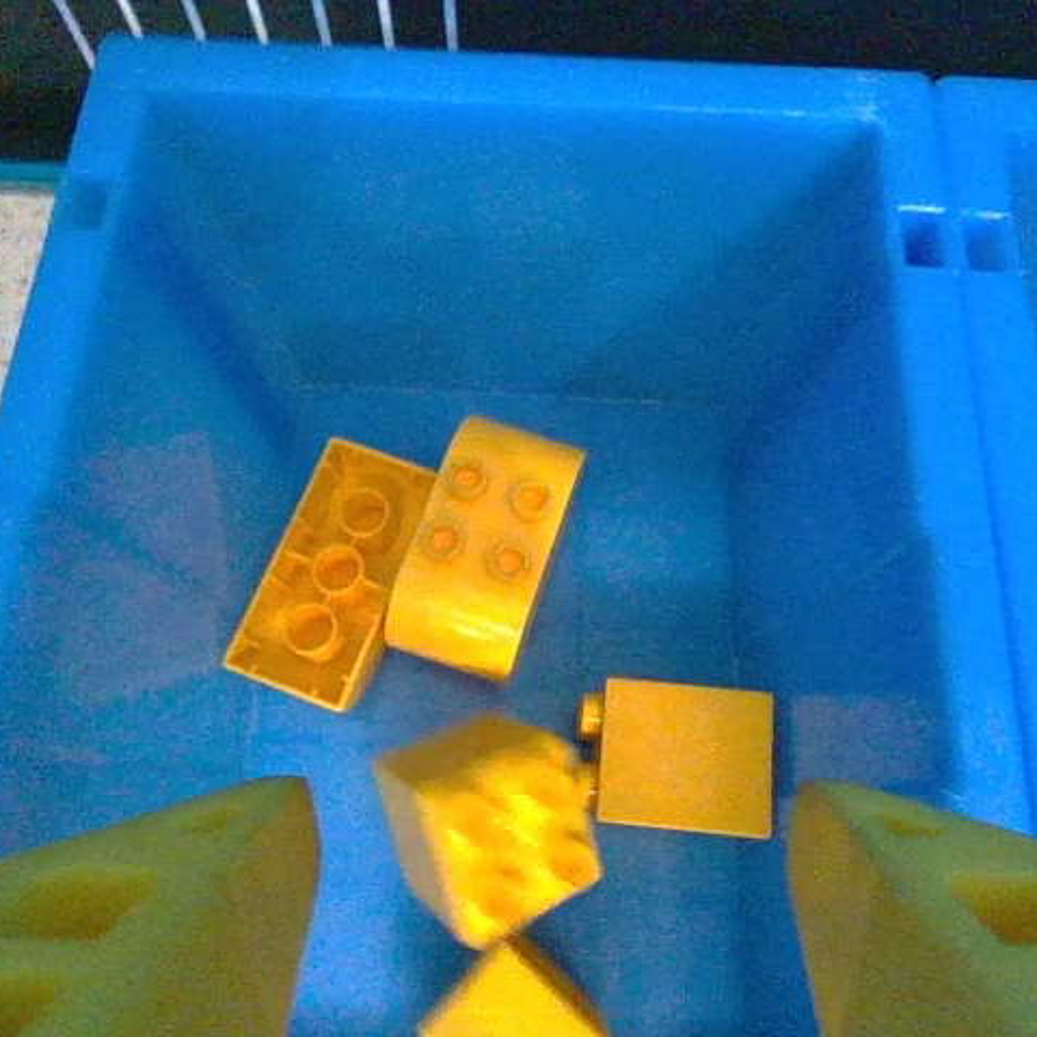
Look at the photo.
- If you stood behind the lens, would the small yellow lego near 683,750 be on your right compared to the yellow block near 310,638?
- Yes
- In Hebrew reading order, which of the yellow block near 310,638 or the small yellow lego near 683,750 would be read first?
- The small yellow lego
